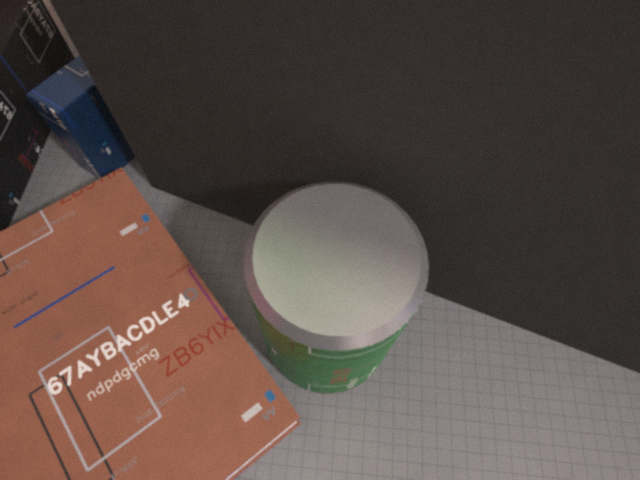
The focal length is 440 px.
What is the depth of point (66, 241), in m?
0.26
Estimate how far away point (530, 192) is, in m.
0.17
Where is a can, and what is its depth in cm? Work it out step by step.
Position in the image: (333, 282)
Edges: (255, 311), (426, 254)
Size in the image = sqrt((426 - 255)^2 + (311 - 254)^2) = 180 px
Physical size: about 7.1 cm
Distance = focal length * physical size / size in the image = 440 * 7.1 / 180 = 17.4 cm
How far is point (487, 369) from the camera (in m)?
0.26
